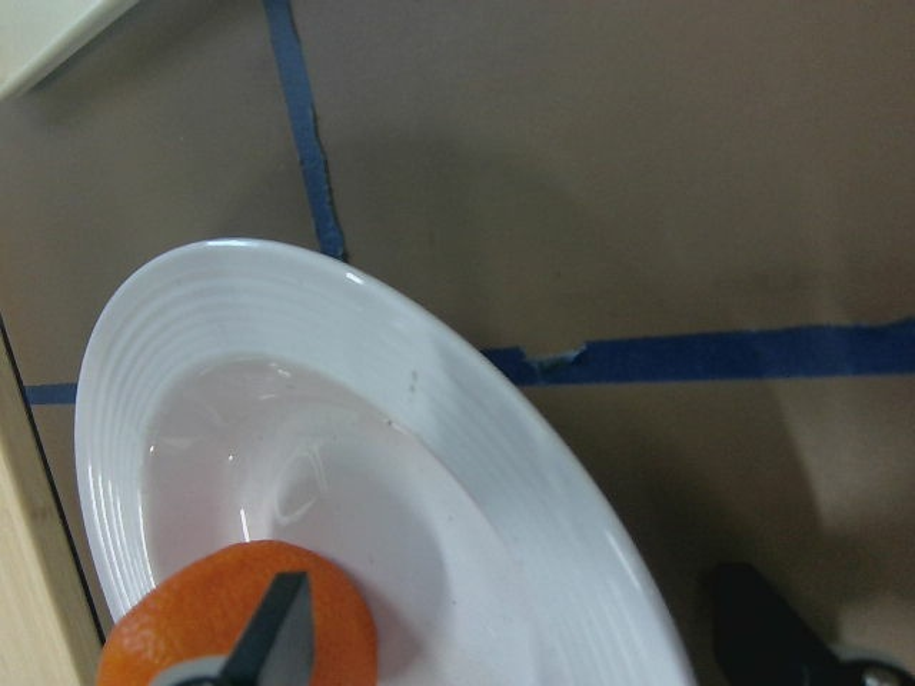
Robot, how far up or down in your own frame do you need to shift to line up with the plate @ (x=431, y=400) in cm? 4.9 cm up.
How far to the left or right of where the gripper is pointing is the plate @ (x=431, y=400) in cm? 1.8 cm to the left.
